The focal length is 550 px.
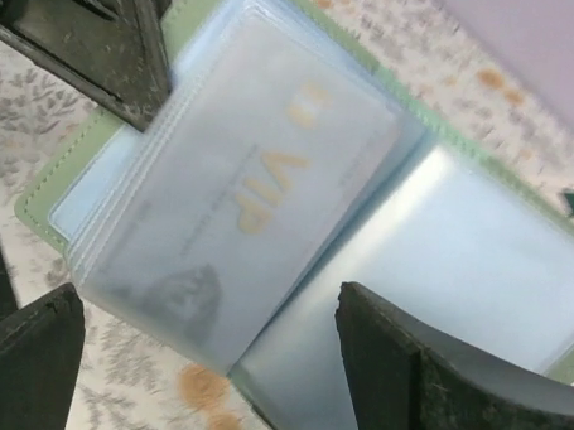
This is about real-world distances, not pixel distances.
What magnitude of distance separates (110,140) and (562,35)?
0.733 metres

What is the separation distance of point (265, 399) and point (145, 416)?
284 millimetres

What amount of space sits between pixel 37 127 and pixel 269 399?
480 mm

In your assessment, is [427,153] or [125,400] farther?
[125,400]

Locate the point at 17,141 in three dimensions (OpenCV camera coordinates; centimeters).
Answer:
(-27.4, -7.4, 52.2)

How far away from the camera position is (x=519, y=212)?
15.2 cm

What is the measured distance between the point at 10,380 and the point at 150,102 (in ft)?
0.279

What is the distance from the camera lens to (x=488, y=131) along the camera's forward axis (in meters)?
0.719

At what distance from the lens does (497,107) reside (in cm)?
75.2

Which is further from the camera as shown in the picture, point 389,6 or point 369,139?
point 389,6

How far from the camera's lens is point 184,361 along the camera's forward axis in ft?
1.443

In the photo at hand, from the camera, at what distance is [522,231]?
0.497 ft

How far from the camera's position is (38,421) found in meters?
0.105

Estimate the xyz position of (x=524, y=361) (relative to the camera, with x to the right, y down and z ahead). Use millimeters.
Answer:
(59, 37, 147)

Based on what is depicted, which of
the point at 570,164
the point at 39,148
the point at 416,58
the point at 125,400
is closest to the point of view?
the point at 125,400

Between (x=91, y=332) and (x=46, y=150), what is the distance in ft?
0.673

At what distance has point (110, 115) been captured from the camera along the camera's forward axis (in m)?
0.156

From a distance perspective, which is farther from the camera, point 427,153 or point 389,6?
point 389,6

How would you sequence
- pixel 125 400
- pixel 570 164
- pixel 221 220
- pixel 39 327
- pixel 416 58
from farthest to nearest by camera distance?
pixel 416 58 > pixel 570 164 > pixel 125 400 > pixel 221 220 > pixel 39 327

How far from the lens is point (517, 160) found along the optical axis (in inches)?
27.51

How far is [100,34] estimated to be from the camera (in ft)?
0.505

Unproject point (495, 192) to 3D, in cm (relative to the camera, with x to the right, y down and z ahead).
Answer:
(5.4, -0.6, 15.3)

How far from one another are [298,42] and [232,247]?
0.058m
